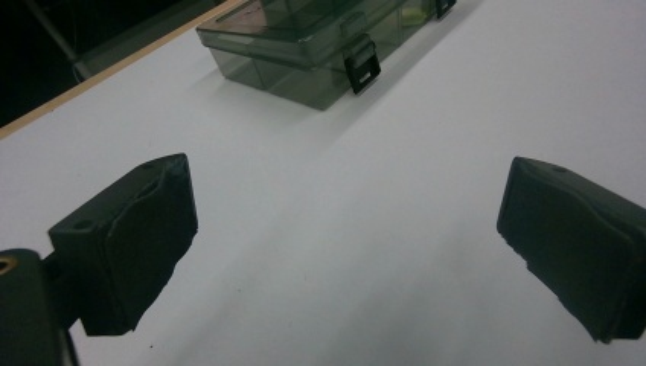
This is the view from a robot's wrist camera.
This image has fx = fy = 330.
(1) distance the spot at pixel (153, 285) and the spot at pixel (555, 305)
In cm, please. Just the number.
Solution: 13.0
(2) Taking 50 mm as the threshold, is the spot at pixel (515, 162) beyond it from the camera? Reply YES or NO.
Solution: YES
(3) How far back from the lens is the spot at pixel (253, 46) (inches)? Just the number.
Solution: 9.0
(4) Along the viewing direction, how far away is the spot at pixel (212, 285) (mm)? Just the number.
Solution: 154
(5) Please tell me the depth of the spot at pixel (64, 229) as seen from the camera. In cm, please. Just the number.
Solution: 6.0
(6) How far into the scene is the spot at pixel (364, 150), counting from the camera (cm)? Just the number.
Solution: 19.3
